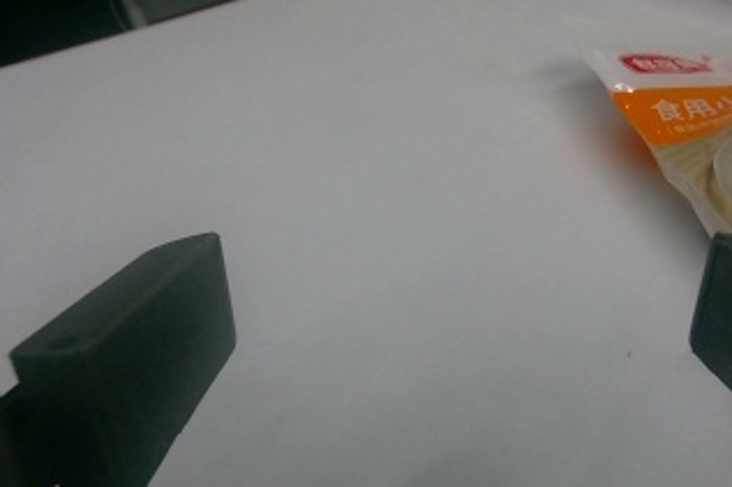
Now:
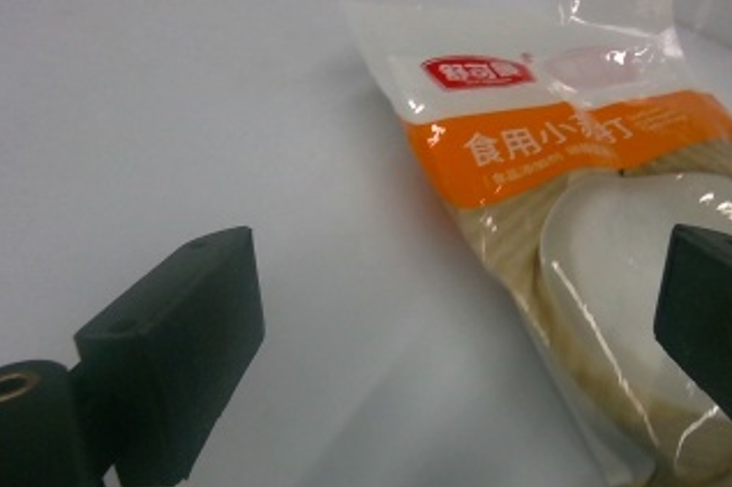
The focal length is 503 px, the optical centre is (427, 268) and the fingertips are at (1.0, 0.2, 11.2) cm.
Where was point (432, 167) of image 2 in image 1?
[629, 118]
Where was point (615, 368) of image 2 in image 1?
out of view
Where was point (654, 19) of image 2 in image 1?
out of view
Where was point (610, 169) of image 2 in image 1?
out of view
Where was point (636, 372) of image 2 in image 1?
out of view
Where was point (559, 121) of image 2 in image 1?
out of view
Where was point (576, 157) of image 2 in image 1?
out of view
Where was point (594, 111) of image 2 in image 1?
out of view
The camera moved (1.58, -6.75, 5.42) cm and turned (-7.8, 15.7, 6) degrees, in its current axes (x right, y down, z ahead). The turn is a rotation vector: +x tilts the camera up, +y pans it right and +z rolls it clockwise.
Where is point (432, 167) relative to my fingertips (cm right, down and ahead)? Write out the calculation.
Match in image 1: (629, 118)
Lens distortion: small
With the camera's turn undone = (629, 118) rotated by (7.8, -15.7, -6) degrees = (468, 39)
Disparity in y = 39 - 167 = -128 px
Pixels from centre = 39 - 268 = -229 px
Depth = (focal length * move down - pixels from centre * move ahead) / disparity = (503 * (-6.75) - (-229) * 5.42) / (-128) = (-3395.25 - (-1241.18)) / (-128) = -2154.07 / (-128) = 16.8 cm
Right of the camera = (x - centre x) * depth / focal length = (432 - 427) * 16.8 / 503 = 0.2 cm
Down from the camera = (y - centre y) * depth / focal length = (167 - 268) * 16.8 / 503 = -3.4 cm
Offset = (right, down, depth) - fingertips = (0.2, -3.4, 16.8) - (1.0, 0.2, 11.2) = (-0.8, -3.6, 5.6) cm
Would the fingertips close on that exact spot? no
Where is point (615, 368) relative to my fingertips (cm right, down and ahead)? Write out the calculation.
Match in image 1: out of view, so can't triangulate
Depth by eye ≈ 12.5 cm
Right of the camera = (x - centre x) * depth / focal length = (615 - 427) * 12.5 / 503 = 4.7 cm
Down from the camera = (y - centre y) * depth / focal length = (368 - 268) * 12.5 / 503 = 2.5 cm
Offset = (right, down, depth) - fingertips = (4.7, 2.5, 12.5) - (1.0, 0.2, 11.2) = (3.7, 2.3, 1.3) cm
Would the fingertips close on that exact spot? no
